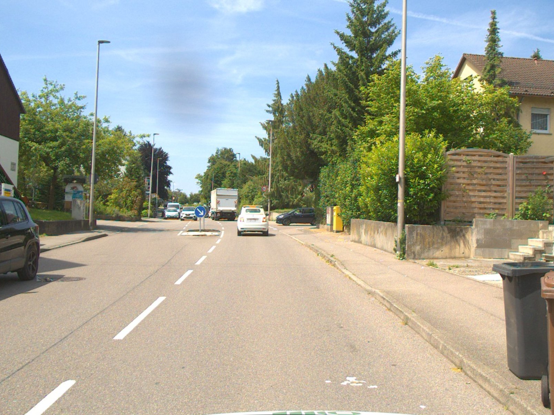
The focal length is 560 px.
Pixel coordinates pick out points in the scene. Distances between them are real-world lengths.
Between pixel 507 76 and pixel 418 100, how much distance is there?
14.9 meters

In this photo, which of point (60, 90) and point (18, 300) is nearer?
point (18, 300)

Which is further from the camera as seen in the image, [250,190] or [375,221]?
[250,190]

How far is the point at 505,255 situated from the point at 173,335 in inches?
433

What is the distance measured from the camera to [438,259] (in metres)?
14.5

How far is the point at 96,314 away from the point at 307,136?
85.4ft

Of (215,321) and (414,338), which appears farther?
(215,321)

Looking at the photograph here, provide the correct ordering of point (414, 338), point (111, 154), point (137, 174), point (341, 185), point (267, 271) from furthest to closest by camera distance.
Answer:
1. point (137, 174)
2. point (111, 154)
3. point (341, 185)
4. point (267, 271)
5. point (414, 338)

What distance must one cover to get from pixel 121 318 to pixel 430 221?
10.3m

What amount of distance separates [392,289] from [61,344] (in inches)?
211

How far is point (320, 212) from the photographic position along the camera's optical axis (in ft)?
112

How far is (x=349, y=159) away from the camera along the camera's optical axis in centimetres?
2983

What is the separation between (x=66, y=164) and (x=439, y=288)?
26230mm

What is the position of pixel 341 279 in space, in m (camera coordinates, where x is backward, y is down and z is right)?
(-11.64, 1.43, 1.35)

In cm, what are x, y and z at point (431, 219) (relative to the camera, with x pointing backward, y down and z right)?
(-1558, 32, 432)

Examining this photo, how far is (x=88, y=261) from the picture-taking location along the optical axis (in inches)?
596

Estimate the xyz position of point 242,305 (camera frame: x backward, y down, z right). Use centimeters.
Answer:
(-859, 143, -53)

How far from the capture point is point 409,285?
10.2 metres

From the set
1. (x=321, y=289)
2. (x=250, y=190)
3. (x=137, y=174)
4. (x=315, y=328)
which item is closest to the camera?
(x=315, y=328)

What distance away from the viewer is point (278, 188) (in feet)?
195

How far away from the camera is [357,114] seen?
29.3 meters

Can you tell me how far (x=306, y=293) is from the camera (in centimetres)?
975

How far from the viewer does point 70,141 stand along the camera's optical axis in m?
32.0
